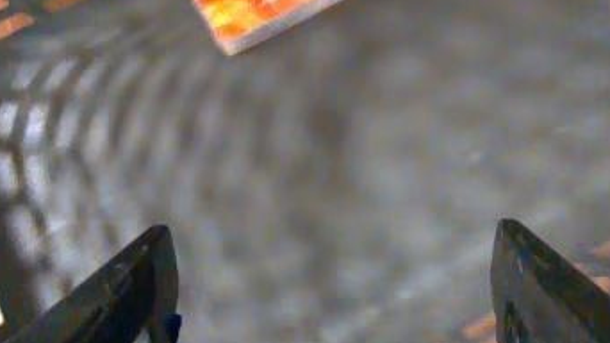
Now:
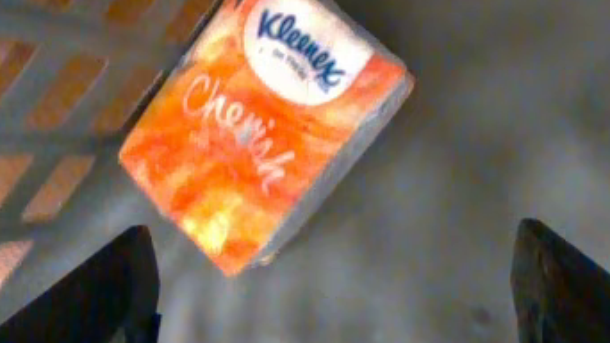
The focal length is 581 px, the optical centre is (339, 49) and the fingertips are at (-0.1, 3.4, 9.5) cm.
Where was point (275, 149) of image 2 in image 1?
out of view
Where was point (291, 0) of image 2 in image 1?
out of view
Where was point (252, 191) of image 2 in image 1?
[253, 4]
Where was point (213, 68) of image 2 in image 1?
out of view
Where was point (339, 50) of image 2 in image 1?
out of view
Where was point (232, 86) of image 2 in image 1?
out of view
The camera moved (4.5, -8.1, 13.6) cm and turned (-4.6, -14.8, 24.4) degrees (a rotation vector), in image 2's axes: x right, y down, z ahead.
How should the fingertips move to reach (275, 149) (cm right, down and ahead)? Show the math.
In image 1: out of view, so can't triangulate
Depth by eye ≈ 16.0 cm
Right of the camera = (x - centre x) · depth / focal length = (275 - 339) · 16.0 / 581 = -1.8 cm
Down from the camera = (y - centre y) · depth / focal length = (149 - 49) · 16.0 / 581 = 2.8 cm
From the fingertips = (right, down, depth) - fingertips = (-1.8, 2.8, 16.0) - (-0.1, 3.4, 9.5) = (-1.7, -0.6, 6.5) cm
Between the fingers? no
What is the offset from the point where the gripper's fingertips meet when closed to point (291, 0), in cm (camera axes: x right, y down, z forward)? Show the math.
In image 1: out of view, so can't triangulate
Depth by eye ≈ 16.4 cm
Right of the camera = (x - centre x) · depth / focal length = (291 - 339) · 16.4 / 581 = -1.4 cm
Down from the camera = (y - centre y) · depth / focal length = (0 - 49) · 16.4 / 581 = -1.4 cm
From the fingertips = (right, down, depth) - fingertips = (-1.4, -1.4, 16.4) - (-0.1, 3.4, 9.5) = (-1.3, -4.8, 6.9) cm
Between the fingers? no
